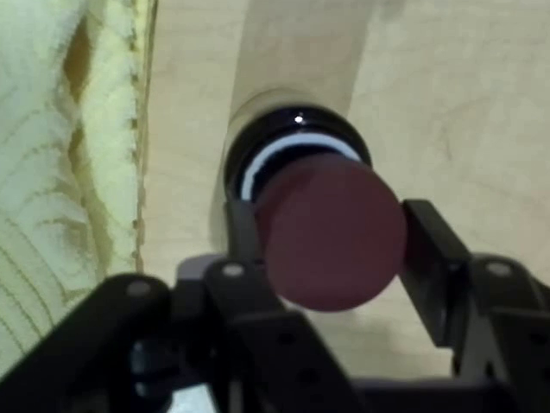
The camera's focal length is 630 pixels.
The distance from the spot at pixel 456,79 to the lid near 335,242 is 13 cm.
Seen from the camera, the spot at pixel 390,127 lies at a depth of 26 cm.
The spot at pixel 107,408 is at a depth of 10 cm.
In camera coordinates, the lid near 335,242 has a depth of 16 cm.
